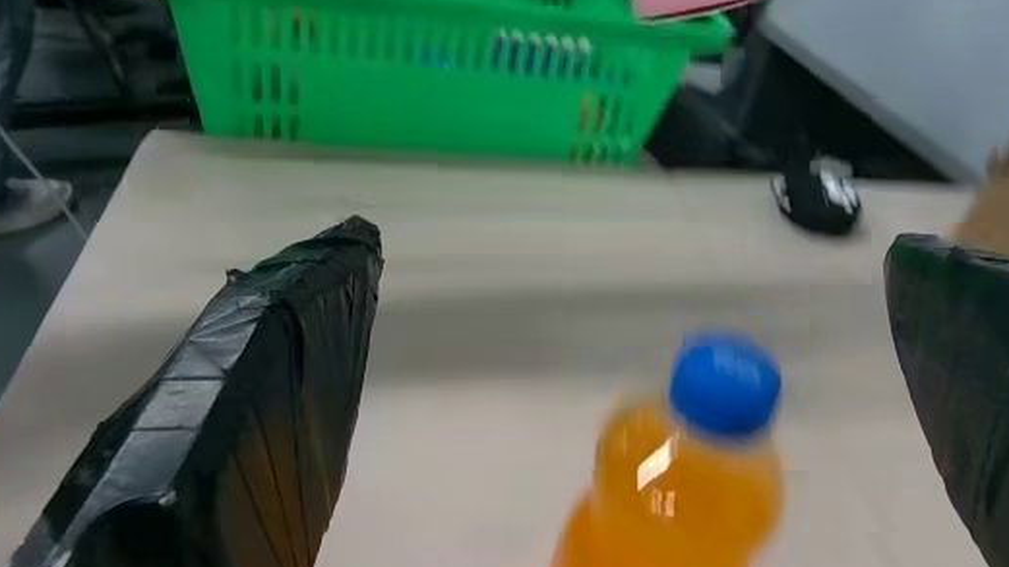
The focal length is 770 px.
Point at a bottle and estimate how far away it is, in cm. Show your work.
Position in the image: (669, 519)
Edge pixels: (594, 479), (764, 544)
Size in pixels = √((764 - 594)² + (544 - 479)²) = 182 px
True size ≈ 4.8 cm
Depth = focal length · true size / size in pixels = 770 · 4.8 / 182 = 20.3 cm
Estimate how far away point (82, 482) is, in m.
0.056
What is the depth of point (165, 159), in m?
0.499
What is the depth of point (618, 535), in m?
0.210
